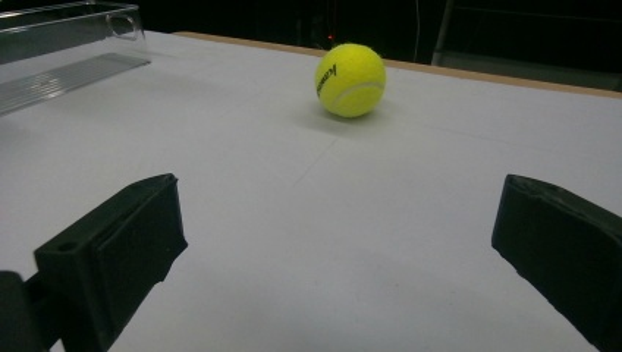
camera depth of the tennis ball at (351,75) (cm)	26.4
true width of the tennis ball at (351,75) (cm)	6.0
